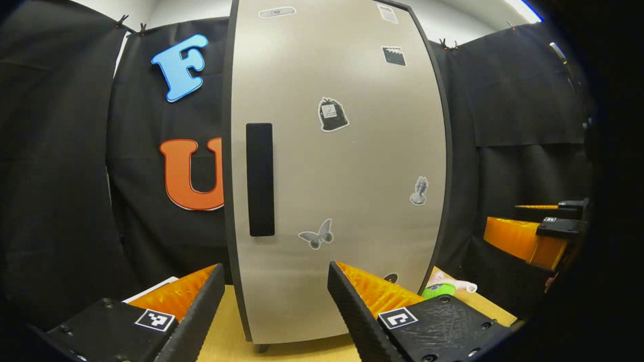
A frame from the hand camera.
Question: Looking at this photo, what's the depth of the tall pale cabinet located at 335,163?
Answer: Roughly 29.7 centimeters.

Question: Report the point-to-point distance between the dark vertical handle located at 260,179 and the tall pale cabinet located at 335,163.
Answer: Roughly 10.5 centimeters.

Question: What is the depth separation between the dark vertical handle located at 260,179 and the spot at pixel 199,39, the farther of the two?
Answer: Roughly 35.5 centimeters.

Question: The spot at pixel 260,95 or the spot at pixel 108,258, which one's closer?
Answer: The spot at pixel 260,95.

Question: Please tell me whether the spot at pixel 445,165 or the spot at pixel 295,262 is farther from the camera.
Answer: The spot at pixel 445,165.

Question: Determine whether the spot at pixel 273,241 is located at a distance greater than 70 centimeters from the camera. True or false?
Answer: False.

